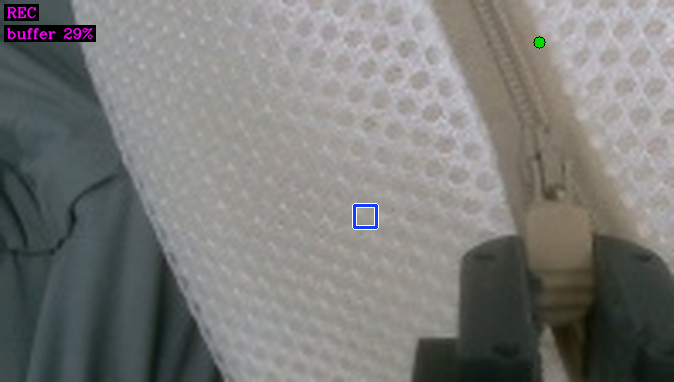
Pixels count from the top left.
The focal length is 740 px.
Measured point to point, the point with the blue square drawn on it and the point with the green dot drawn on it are 3 cm apart.
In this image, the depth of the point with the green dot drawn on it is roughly 10 cm.
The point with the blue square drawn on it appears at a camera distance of 11 cm.
